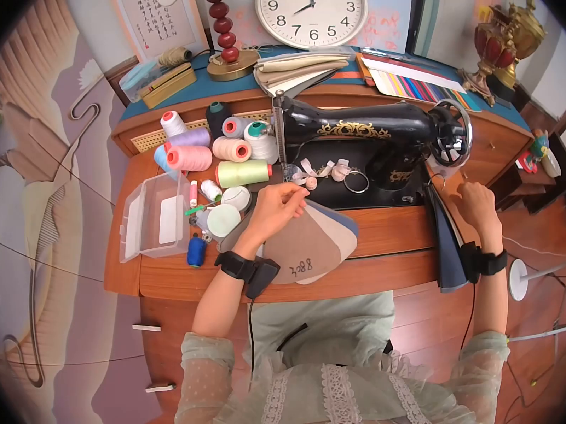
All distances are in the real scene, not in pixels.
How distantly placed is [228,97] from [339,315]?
25.46 inches

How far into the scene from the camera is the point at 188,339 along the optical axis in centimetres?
27.5

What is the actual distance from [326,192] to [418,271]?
0.271 meters

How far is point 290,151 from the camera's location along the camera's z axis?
376 mm

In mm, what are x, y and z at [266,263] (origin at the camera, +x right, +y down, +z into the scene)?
(-26, 79, 327)

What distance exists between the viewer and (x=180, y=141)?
0.423 meters

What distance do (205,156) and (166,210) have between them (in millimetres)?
151

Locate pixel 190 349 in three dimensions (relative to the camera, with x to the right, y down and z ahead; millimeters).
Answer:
(-141, 205, 256)

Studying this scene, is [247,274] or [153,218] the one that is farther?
[153,218]

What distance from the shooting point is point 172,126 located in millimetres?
432

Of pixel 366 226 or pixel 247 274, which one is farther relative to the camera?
pixel 366 226

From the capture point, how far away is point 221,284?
314 millimetres

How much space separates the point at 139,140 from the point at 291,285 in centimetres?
59.0

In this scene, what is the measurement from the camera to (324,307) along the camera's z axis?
58.5cm

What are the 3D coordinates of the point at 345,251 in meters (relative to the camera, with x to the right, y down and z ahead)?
(0.109, 0.069, 0.367)

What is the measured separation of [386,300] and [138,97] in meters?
0.985

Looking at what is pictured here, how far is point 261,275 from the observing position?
32.9cm

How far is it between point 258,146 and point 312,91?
6.88 inches

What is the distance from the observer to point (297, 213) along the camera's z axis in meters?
0.385

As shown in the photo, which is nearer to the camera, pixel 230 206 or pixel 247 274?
pixel 247 274

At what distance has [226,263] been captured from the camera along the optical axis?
31.5 centimetres
